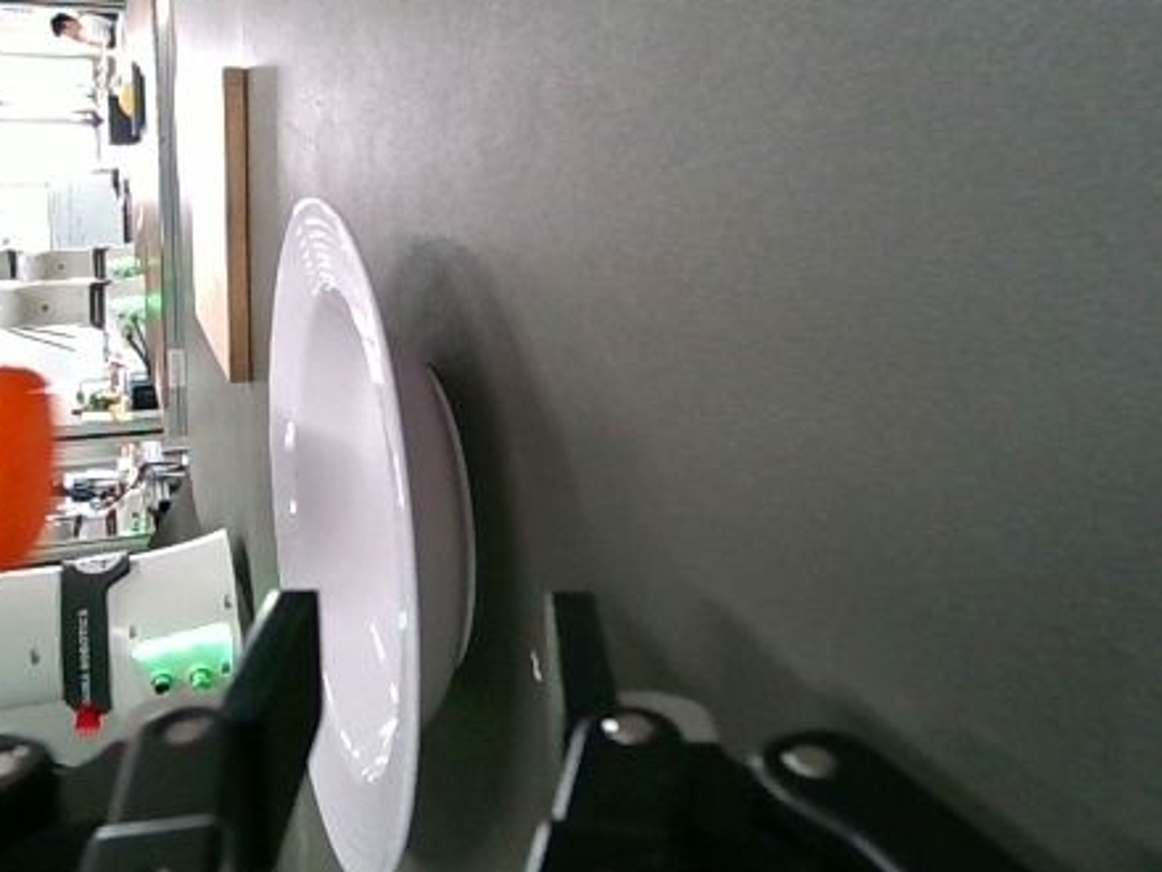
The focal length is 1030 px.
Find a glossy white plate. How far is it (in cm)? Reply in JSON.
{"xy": [352, 537], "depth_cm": 38.9}
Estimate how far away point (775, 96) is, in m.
0.16
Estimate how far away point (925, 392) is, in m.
0.13
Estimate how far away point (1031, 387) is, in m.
0.12
